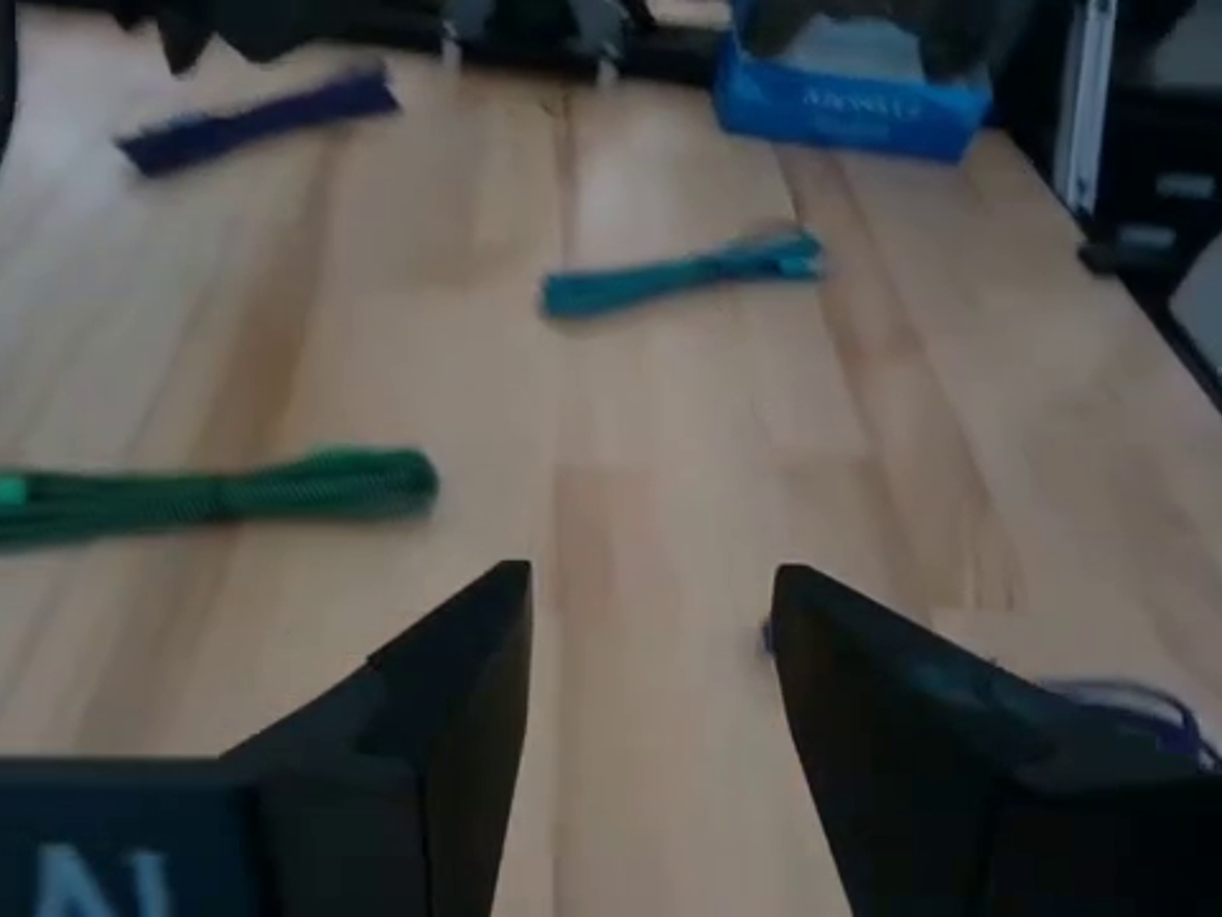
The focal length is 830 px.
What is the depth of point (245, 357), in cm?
35.4
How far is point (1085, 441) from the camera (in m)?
0.392
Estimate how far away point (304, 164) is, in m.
0.466
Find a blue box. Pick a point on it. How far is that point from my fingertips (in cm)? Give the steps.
Where the fingertips would meet: at (668, 613), depth ≈ 11.0 cm
Blue box: at (780, 103), depth ≈ 55.1 cm
Ahead = object depth − fingertip depth = 55.1 − 11.0 = 44.1 cm
Right of the fingertips ≈ 11.6 cm
Down from the fingertips ≈ -26.5 cm
Total distance = √(ahead² + right² + down²) = √(44.1² + 11.6² + (-26.5)²) = 52.7 cm
